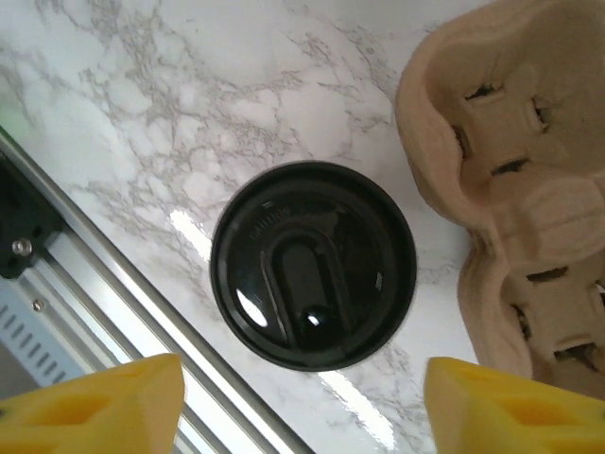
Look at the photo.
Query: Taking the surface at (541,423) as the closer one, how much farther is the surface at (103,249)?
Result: 22.9 centimetres
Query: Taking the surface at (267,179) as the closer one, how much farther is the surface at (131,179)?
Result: 13.9 centimetres
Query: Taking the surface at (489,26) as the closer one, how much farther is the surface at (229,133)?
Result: 10.2 centimetres
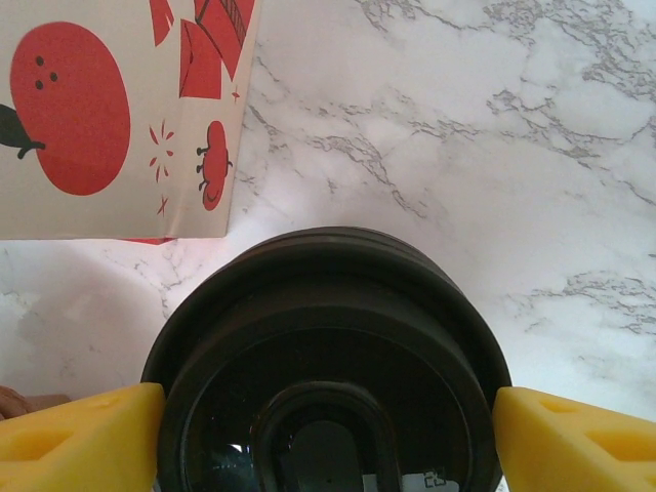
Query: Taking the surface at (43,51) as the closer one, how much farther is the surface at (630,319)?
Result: 9.1 centimetres
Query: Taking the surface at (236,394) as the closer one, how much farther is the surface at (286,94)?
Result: 11.6 centimetres
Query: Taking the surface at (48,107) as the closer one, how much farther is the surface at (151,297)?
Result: 12.2 centimetres
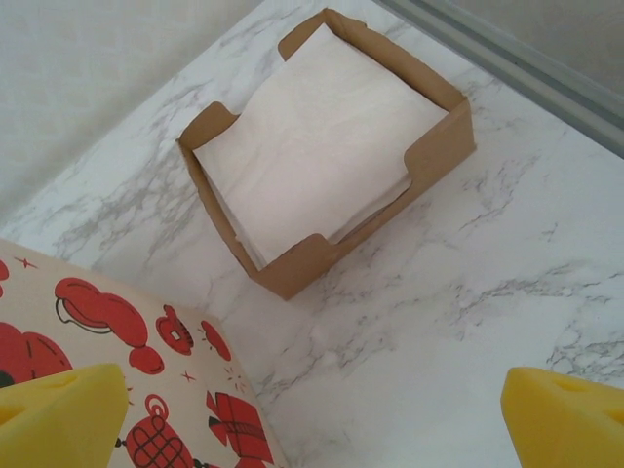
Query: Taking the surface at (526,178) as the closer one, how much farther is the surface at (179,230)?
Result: 13.5 centimetres
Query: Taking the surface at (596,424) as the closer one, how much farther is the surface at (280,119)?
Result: 31.6 centimetres
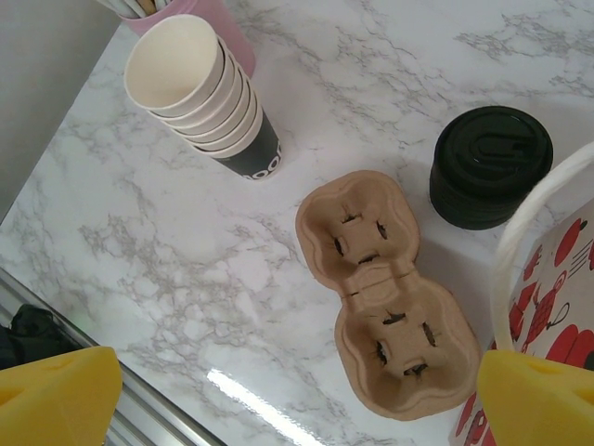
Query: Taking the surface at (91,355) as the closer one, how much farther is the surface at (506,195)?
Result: 20.4 centimetres
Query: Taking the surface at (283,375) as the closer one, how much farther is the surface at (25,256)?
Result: 16.6 centimetres
